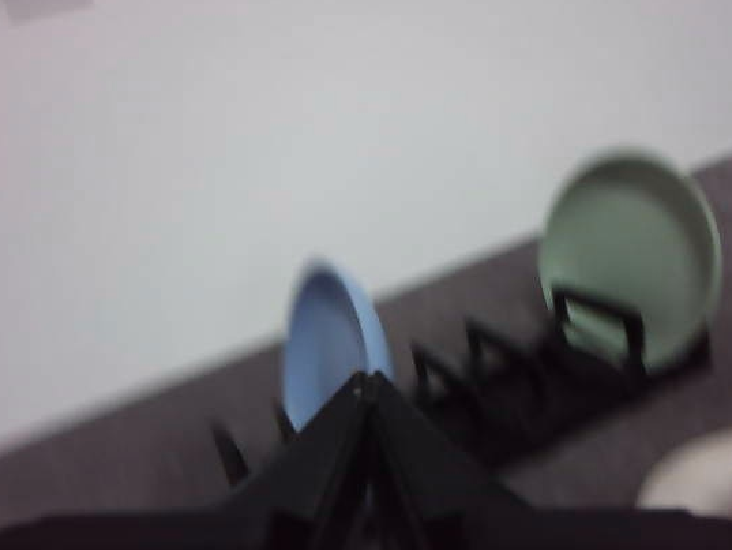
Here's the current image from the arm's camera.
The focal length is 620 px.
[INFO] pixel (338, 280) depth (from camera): 45.0 centimeters
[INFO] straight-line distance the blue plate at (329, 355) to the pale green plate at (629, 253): 28.7 centimeters
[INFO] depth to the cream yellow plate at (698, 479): 41.1 centimeters
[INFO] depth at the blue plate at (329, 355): 51.9 centimeters
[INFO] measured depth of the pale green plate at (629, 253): 56.4 centimeters
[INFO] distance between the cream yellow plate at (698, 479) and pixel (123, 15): 66.7 centimeters
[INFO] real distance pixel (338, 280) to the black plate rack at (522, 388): 21.2 centimeters
